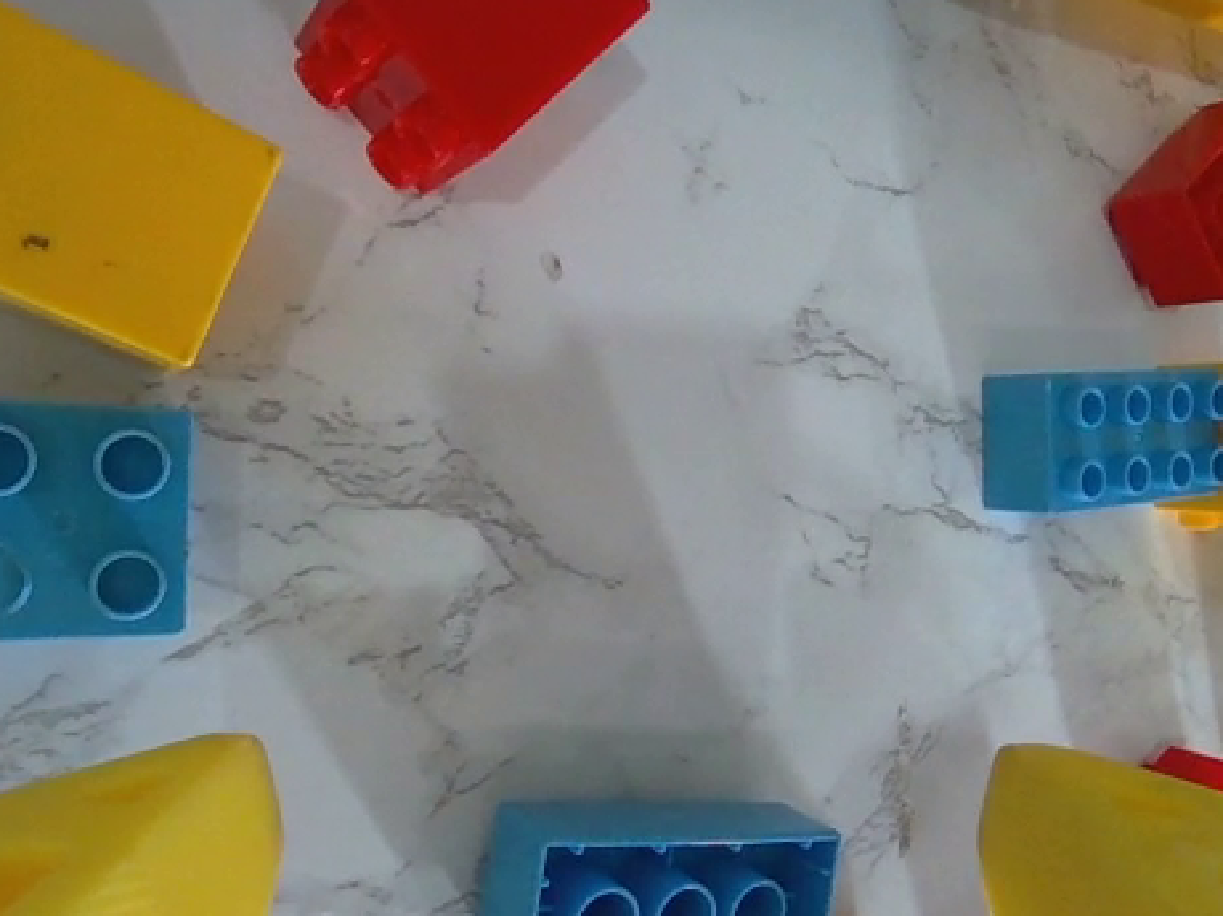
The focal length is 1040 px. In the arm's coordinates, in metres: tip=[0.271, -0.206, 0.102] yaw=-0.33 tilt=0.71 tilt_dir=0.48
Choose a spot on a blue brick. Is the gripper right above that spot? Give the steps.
Blue brick: at (627, 912)
Spot straight below the gripper: (353, 634)
Error right in the picture ~ 0.041 m
Error up in the picture ~ -0.047 m
Picture right, in the arm's axes = (cos(yaw), sin(yaw)) = (cos(-0.33), sin(-0.33)) = (0.946, -0.324)
Picture up, in the arm's axes = (-sin(yaw), cos(yaw)) = (0.324, 0.946)
Move = error right * picture right + error up * picture up = 0.041 * (0.946, -0.324) + (-0.047) * (0.324, 0.946) = (0.024, -0.058) m
Target = tip + move = (0.271, -0.206) + (0.024, -0.058) = (0.295, -0.264) m
Length of the move = sqrt(0.024**2 + (-0.058)**2) = 0.063 m
Lined up (within 0.02 m)? 0.063 >= 0.02, so no
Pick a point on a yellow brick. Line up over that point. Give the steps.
Yellow brick: at (49, 181)
Spot straight below the gripper: (353, 634)
Error right in the picture ~ -0.046 m
Error up in the picture ~ 0.064 m
Picture right, in the arm's axes = (cos(yaw), sin(yaw)) = (cos(-0.33), sin(-0.33)) = (0.946, -0.324)
Picture up, in the arm's axes = (-sin(yaw), cos(yaw)) = (0.324, 0.946)
Move = error right * picture right + error up * picture up = -0.046 * (0.946, -0.324) + 0.064 * (0.324, 0.946) = (-0.023, 0.075) m
Target = tip + move = (0.271, -0.206) + (-0.023, 0.075) = (0.248, -0.131) m
Length of the move = sqrt((-0.023)**2 + 0.075**2) = 0.078 m
Lined up already (within 0.02 m)? 0.078 >= 0.02, so no
